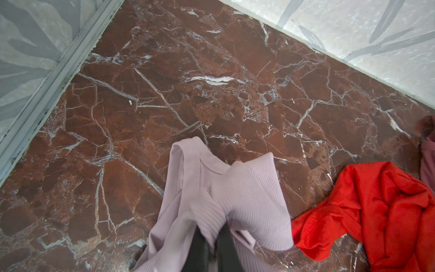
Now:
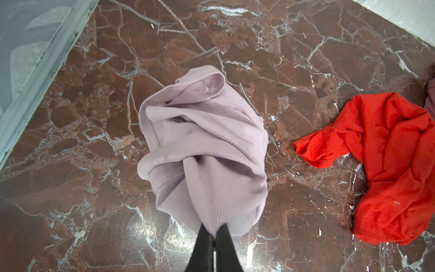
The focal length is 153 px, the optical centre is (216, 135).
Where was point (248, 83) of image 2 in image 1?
[234, 159]
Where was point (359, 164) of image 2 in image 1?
[359, 244]
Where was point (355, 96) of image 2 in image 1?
[349, 166]
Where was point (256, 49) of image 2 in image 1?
[242, 119]
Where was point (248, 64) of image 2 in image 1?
[234, 137]
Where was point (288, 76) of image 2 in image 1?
[278, 146]
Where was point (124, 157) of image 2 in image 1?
[87, 266]
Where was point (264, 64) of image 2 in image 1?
[252, 136]
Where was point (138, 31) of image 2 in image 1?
[114, 109]
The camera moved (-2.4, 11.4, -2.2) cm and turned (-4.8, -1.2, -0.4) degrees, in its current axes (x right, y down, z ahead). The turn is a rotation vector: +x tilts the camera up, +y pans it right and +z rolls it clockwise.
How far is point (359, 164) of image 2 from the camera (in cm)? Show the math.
Match in image 1: (359, 244)
Lens distortion: small, but non-square pixels can throw off triangulation
Depth ≈ 32.2 cm
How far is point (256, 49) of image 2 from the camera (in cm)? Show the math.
Match in image 1: (242, 119)
Lens distortion: small, but non-square pixels can throw off triangulation
Depth ≈ 31.7 cm
